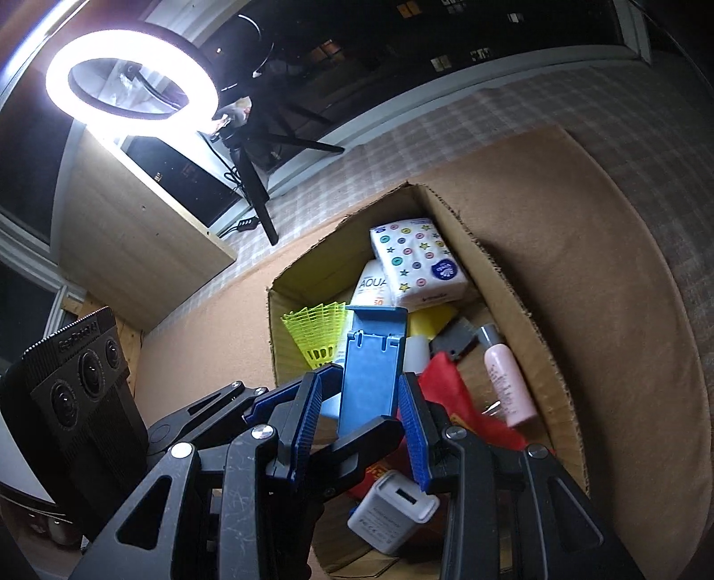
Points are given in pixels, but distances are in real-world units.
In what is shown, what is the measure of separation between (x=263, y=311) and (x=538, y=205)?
344mm

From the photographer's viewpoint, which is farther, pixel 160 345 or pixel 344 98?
pixel 160 345

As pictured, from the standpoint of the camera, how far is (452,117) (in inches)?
11.85

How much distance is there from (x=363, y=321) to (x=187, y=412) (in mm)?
117

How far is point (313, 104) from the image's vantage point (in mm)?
367

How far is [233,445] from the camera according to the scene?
0.07m

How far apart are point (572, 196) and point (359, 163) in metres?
0.29

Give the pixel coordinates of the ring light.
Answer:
[129,84]

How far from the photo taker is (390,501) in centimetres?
11.1

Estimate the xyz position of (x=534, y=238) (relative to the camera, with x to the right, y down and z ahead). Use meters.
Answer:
(0.146, -0.059, 0.190)

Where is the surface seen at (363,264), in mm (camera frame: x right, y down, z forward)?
(5, -43, 259)

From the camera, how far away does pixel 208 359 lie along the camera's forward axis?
405 millimetres

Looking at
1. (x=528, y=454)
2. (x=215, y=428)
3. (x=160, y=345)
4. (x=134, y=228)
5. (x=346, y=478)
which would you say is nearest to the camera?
(x=528, y=454)

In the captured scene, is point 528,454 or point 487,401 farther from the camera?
point 487,401

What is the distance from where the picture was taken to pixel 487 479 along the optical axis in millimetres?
56

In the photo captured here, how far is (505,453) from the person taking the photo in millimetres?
70

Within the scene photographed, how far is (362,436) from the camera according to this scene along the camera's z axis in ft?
0.32

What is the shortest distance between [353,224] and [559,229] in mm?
178

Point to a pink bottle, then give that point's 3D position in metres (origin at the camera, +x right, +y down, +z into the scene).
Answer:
(508, 383), at (0.091, 0.045, 0.145)
